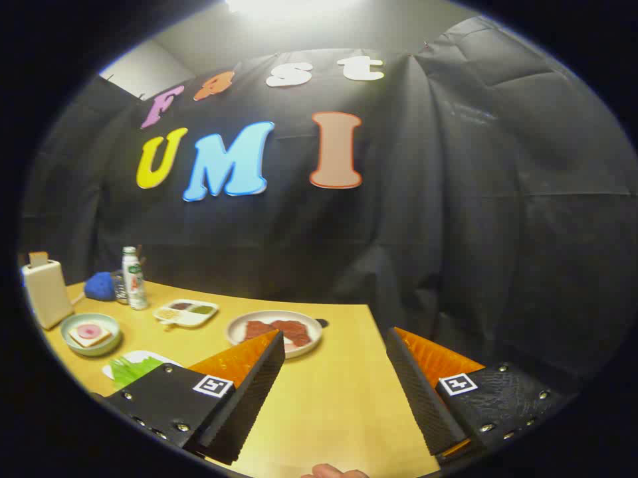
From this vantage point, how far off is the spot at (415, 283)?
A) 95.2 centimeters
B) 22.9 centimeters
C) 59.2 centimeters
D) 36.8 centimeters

C

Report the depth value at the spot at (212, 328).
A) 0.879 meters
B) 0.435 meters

B

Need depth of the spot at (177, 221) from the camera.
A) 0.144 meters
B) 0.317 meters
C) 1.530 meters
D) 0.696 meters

D

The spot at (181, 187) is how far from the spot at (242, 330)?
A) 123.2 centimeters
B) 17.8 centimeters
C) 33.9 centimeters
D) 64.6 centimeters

D

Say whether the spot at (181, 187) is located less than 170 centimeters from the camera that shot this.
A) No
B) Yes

B

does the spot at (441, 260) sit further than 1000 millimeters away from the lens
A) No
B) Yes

A

